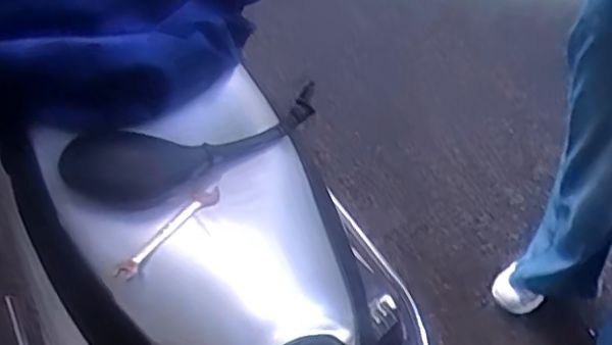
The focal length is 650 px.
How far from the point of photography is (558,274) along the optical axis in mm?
1276

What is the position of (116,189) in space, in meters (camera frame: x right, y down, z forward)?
(-0.225, 0.020, 0.776)

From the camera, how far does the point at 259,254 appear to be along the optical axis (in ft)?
2.824

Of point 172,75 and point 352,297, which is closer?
point 172,75

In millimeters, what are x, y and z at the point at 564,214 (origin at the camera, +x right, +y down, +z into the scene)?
(475, 78, 1199)

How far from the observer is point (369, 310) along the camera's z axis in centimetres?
98.0

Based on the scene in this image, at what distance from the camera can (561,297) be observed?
1.304 meters

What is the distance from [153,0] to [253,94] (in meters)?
0.220

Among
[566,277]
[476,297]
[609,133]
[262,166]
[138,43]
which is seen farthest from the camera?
[476,297]

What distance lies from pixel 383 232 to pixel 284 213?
689 mm

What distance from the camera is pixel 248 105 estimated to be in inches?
34.31

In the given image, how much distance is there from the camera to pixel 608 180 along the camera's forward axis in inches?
44.00

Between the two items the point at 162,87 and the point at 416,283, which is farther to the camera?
the point at 416,283

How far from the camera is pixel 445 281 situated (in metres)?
1.505

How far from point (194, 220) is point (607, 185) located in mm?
770

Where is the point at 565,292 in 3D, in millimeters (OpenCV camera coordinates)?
(513, 237, 1291)

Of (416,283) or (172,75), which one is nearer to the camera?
(172,75)

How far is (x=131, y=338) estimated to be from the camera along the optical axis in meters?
0.821

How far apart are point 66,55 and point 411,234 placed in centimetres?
101.4

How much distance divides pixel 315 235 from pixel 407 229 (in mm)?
651

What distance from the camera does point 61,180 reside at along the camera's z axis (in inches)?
30.03

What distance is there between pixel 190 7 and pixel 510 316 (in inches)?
39.69

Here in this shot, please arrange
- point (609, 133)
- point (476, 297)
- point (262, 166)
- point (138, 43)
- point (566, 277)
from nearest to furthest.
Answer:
point (138, 43) < point (262, 166) < point (609, 133) < point (566, 277) < point (476, 297)
